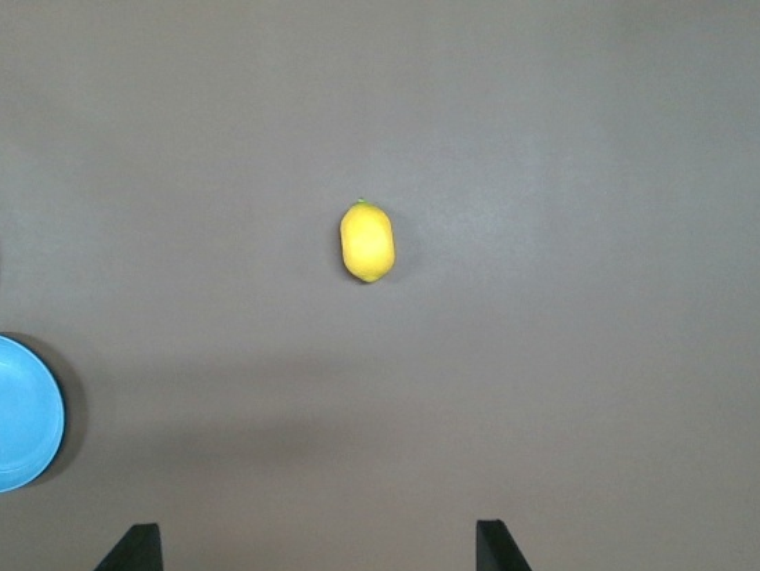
Can you estimate how wide the lemon actually is?

Roughly 5.7 cm

Find the depth of the lemon.

Roughly 56.6 cm

How long does the lemon measure from end to end?

Roughly 9.0 cm

